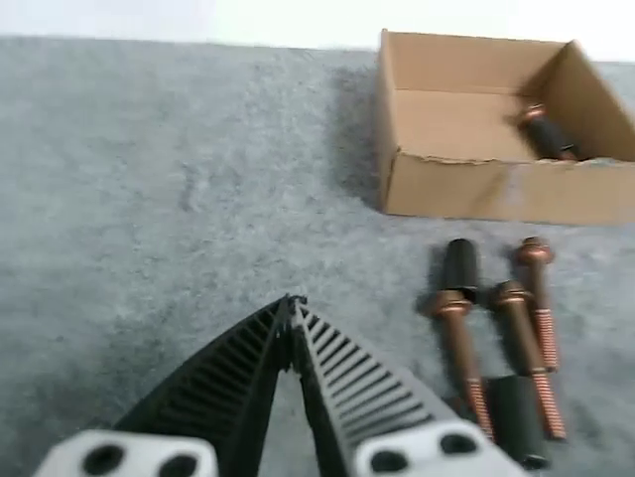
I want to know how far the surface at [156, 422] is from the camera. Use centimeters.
8.2 cm.
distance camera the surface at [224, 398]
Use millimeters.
90 mm.
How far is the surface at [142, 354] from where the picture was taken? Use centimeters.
21.8 cm.
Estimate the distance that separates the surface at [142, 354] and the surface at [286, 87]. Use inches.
9.9 in.
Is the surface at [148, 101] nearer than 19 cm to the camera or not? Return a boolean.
False
